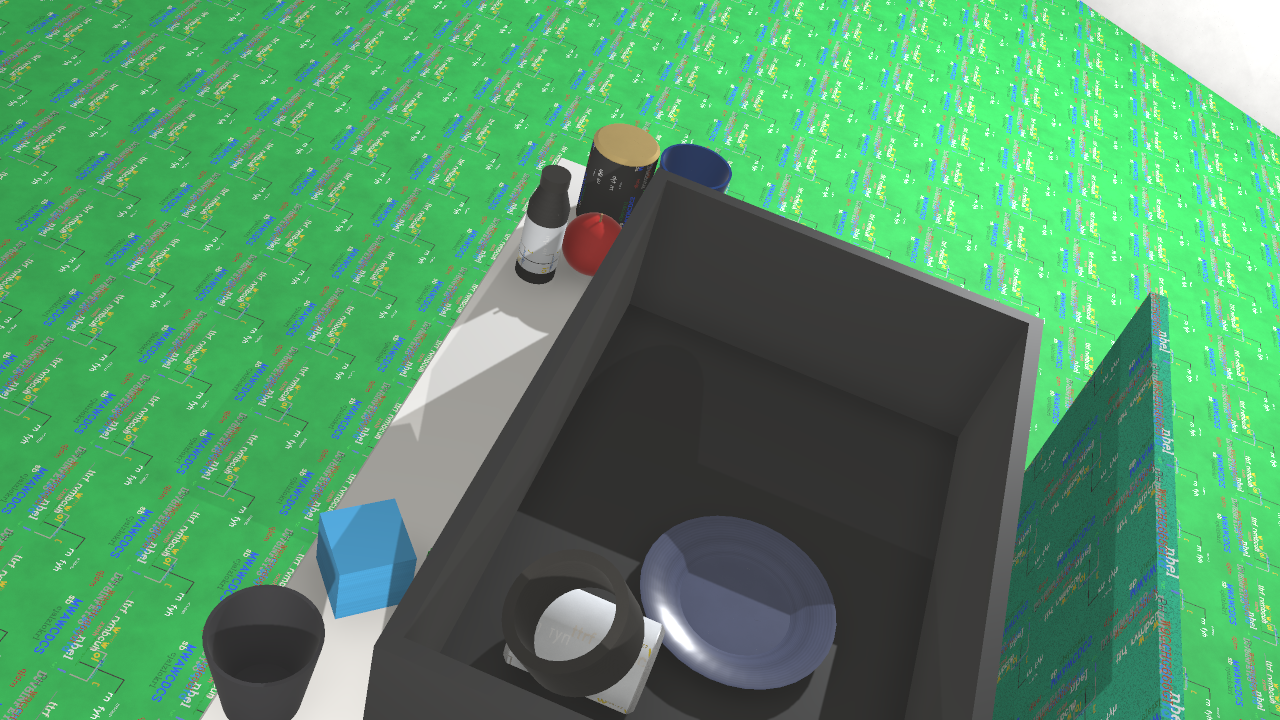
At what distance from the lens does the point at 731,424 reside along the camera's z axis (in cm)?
123.7

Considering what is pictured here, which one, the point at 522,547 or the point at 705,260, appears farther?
the point at 705,260

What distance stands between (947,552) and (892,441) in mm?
167

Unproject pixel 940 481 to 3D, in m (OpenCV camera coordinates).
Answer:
(0.301, 0.122, 1.248)

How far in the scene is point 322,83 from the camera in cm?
250.1

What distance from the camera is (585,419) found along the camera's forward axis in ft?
3.927

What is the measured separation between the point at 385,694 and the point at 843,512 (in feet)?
1.705

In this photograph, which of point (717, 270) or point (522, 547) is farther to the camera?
point (717, 270)

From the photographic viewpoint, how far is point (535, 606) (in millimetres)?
932

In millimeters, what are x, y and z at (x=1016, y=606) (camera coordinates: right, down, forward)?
(433, 284, 1434)

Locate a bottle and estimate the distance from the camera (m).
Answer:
(544,226), 1.265 m

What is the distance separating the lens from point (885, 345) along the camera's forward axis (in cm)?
125.5

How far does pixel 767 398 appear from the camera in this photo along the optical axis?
1275 mm

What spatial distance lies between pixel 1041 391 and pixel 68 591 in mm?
1680

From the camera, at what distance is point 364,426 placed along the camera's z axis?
1.912 meters

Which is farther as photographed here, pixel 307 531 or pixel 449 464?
pixel 307 531

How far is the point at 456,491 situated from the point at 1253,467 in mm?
1794

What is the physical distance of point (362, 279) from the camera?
213.6 centimetres

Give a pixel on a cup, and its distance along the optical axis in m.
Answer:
(263, 651), 0.937 m
